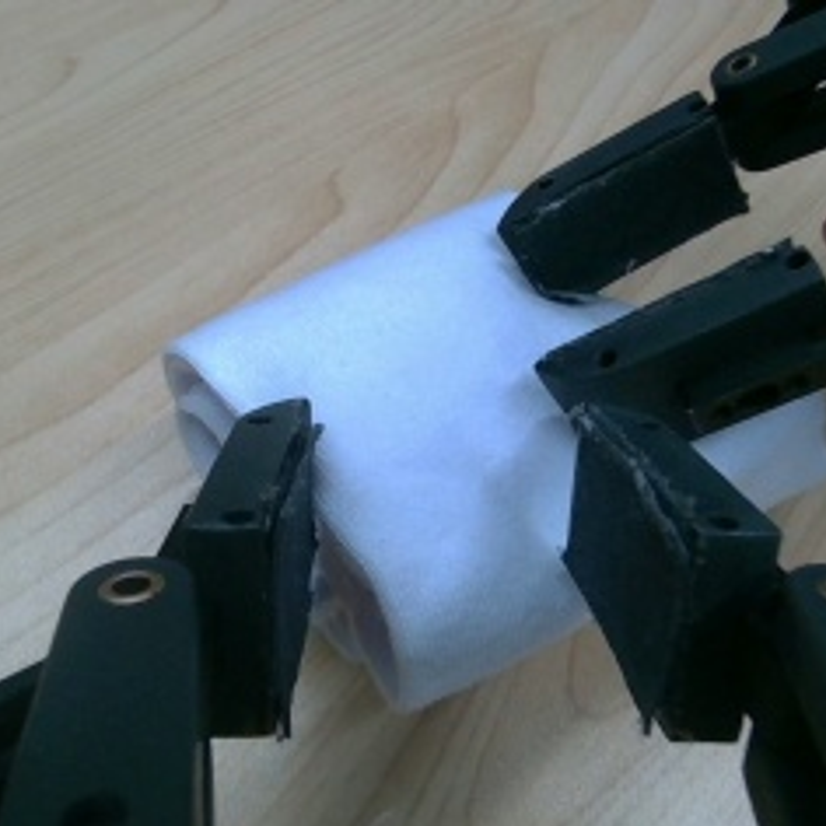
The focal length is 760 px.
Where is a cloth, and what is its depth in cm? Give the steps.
Location: (411, 334)
Edge pixels: (347, 261), (540, 646)
Span in the image = √((540 − 347)² + (646 − 261)²) = 431 px
Physical span ≈ 7.2 cm
Depth = focal length × physical span / span in the image = 760 × 7.2 / 431 = 12.7 cm
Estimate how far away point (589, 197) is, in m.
0.13
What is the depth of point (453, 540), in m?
0.11
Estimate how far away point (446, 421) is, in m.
0.12
